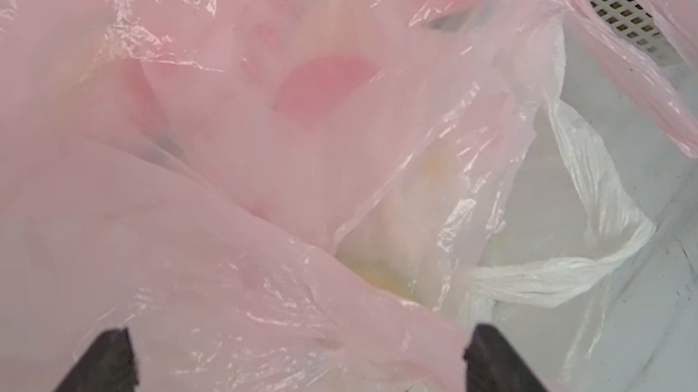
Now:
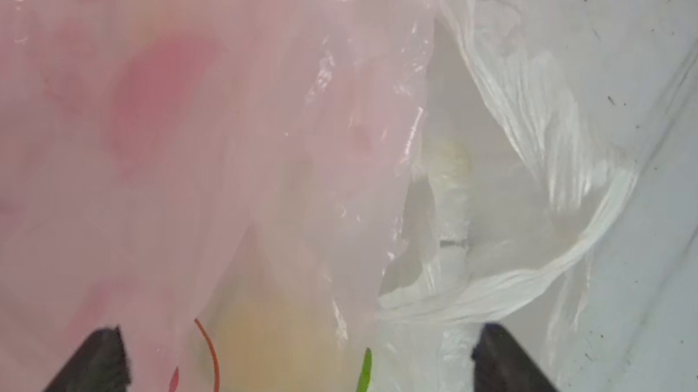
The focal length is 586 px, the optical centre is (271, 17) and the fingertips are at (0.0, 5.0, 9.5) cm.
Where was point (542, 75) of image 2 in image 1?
[597, 148]
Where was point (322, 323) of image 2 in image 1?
[428, 275]
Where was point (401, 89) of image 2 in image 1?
[520, 117]
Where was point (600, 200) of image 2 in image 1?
[634, 231]
